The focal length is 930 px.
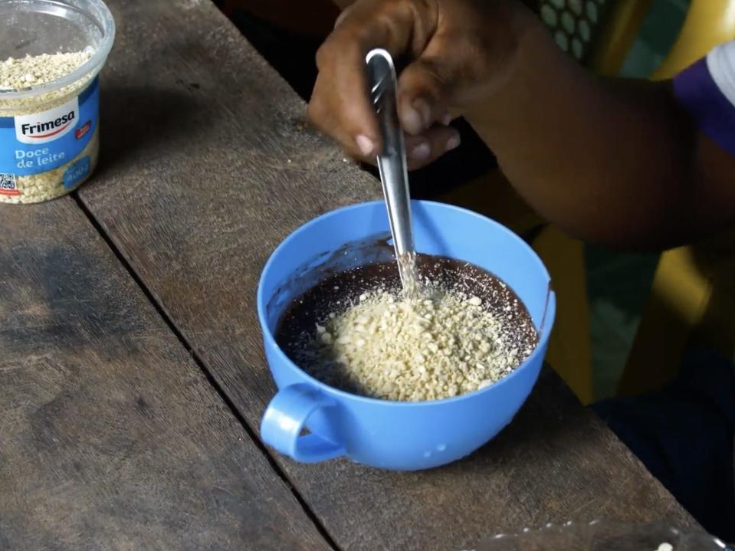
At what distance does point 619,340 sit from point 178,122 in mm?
1074

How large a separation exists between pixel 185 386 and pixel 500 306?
0.22 m

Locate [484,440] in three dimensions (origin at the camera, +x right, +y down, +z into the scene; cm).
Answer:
(7, 10, 57)

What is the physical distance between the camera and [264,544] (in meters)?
0.55

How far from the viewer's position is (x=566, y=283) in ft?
3.92

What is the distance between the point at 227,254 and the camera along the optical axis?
72 centimetres

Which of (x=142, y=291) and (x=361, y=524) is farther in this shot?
(x=142, y=291)

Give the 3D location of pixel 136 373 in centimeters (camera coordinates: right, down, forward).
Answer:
(-16, 7, 63)

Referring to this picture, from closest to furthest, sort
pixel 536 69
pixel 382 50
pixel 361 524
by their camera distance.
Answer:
pixel 361 524 < pixel 382 50 < pixel 536 69

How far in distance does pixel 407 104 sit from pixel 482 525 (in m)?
0.28

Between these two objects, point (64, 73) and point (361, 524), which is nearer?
point (361, 524)

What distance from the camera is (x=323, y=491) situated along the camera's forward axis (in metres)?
0.58

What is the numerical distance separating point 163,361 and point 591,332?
3.83 feet

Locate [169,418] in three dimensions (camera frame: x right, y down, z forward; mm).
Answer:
(-129, 93, 609)

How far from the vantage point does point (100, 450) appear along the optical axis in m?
0.59

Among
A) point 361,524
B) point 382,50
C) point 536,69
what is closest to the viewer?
point 361,524

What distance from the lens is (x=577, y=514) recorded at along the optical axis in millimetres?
567

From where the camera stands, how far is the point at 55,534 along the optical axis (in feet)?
1.80

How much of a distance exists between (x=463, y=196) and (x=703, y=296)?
1.03 ft

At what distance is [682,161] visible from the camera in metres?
0.89

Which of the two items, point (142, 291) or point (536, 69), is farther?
point (536, 69)

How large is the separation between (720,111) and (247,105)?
0.44 m

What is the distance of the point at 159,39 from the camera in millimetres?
907
